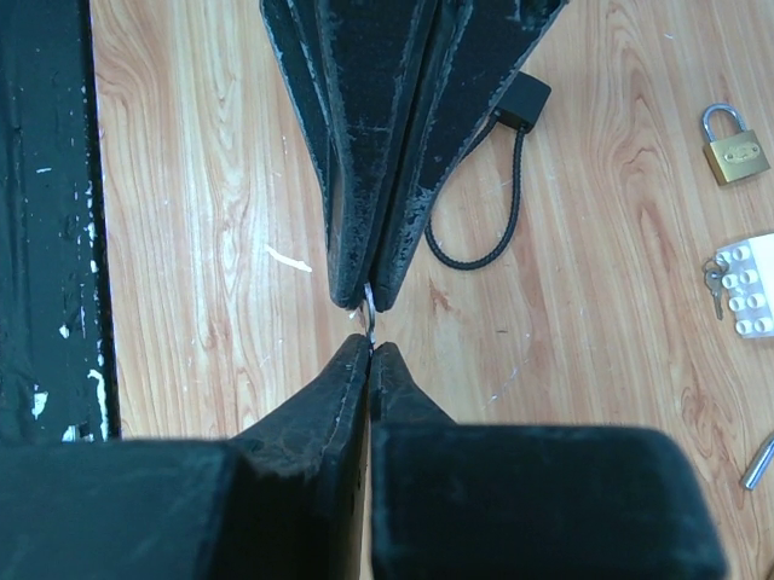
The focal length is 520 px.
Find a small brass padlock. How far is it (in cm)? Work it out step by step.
Location: (734, 154)
Edges: (704, 153), (753, 131)
Size in the image = √((753 - 704)² + (153 - 131)²) = 54 px
Physical size ≈ 3.9 cm
Distance = focal length × physical size / size in the image = 520 × 3.9 / 54 = 37.6 cm
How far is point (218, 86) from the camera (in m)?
0.348
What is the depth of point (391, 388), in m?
0.102
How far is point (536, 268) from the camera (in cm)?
34.7
